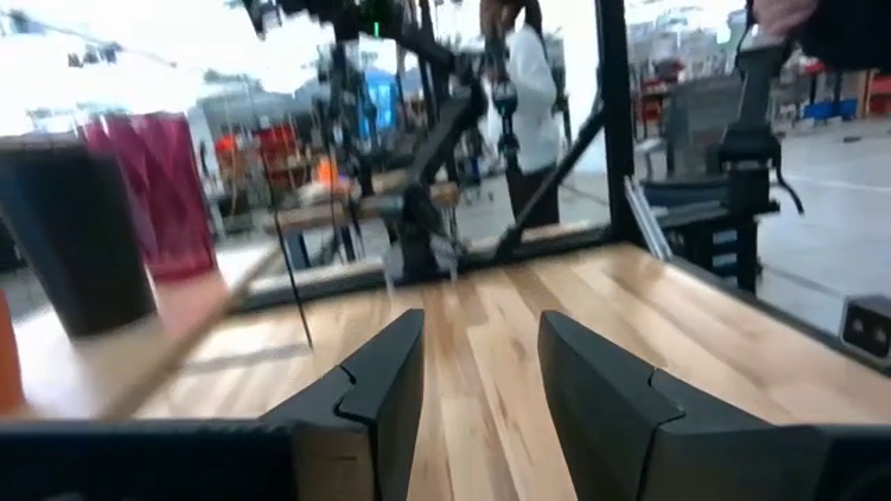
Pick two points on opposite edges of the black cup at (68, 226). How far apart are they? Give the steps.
Physical size ≈ 13.6 cm
Endpoints: (46, 140), (96, 333)
Size in pixels = √((96 - 46)² + (333 - 140)²) = 199 px
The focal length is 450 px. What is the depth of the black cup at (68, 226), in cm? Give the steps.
Distance from the camera = focal length · physical size / size in pixels = 450 · 13.6 / 199 = 30.8 cm
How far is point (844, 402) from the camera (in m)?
0.34
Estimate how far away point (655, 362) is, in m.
0.43
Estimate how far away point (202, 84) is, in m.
4.42
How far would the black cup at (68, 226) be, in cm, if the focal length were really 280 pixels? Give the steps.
Distance from the camera = focal length · physical size / size in pixels = 280 · 13.6 / 199 = 19.1 cm
